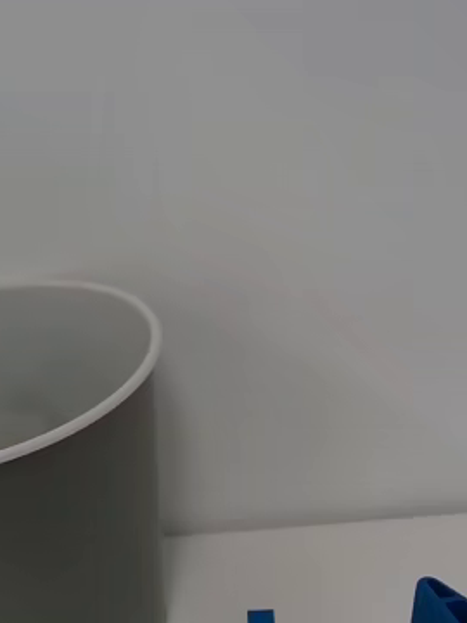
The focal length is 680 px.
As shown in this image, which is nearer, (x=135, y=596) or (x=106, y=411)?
(x=106, y=411)

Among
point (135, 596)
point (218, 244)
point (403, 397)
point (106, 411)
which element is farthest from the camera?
point (403, 397)

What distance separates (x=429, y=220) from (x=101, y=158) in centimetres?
20.5

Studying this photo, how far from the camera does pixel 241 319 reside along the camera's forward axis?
46.8 cm

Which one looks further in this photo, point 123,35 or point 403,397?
point 403,397

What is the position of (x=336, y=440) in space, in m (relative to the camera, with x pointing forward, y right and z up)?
(0.517, 0.077, -0.098)

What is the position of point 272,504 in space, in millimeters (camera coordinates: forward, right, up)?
(540, 32, -155)

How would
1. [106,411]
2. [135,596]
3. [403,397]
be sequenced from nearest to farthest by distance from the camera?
[106,411] < [135,596] < [403,397]

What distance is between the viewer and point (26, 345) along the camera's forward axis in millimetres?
443

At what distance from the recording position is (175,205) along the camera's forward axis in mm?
432

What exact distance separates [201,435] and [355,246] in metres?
0.175

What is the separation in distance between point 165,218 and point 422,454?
268 mm

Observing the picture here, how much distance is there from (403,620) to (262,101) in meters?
0.346

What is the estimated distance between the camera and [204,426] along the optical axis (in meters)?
0.504

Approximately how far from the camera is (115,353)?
414mm

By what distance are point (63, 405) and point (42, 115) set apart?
0.184 m

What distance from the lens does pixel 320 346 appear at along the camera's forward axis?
481mm

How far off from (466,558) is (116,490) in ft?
0.989

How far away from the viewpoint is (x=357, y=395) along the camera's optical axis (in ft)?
1.642

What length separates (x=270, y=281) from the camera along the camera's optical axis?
18.04 inches

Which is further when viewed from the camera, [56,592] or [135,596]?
[135,596]

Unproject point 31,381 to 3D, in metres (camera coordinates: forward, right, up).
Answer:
(0.451, -0.137, -0.047)

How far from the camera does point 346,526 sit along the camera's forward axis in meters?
0.537
